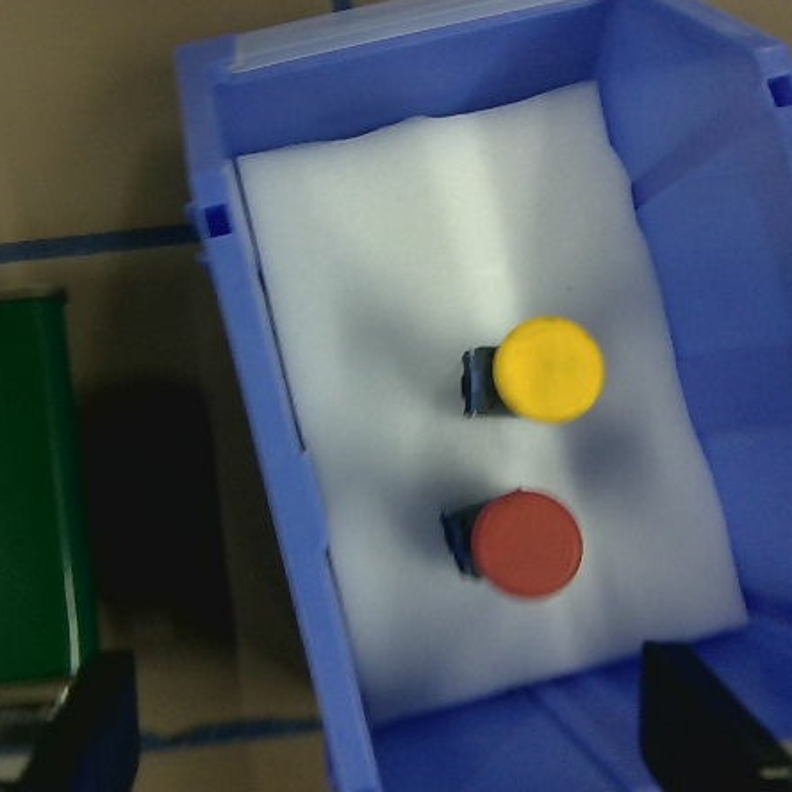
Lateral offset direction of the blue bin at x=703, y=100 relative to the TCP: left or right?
right

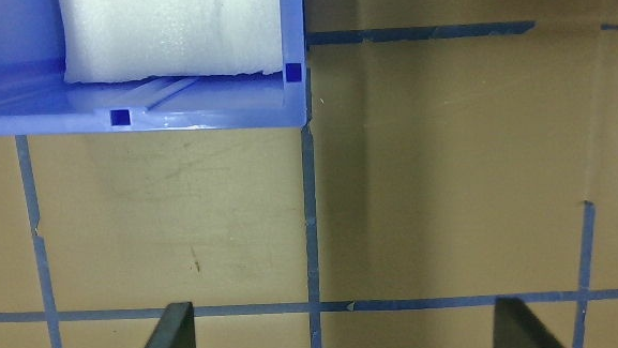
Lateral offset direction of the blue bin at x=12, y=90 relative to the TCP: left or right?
left

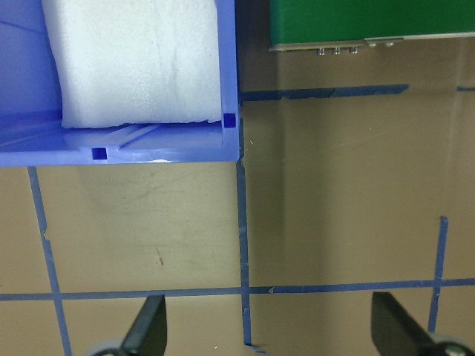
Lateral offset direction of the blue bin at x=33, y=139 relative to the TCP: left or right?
left

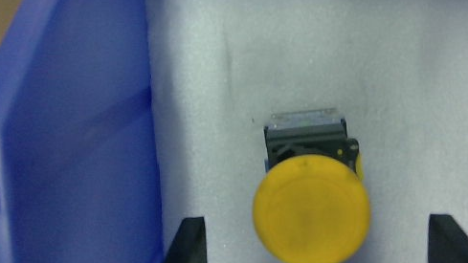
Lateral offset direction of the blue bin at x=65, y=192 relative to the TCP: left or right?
left

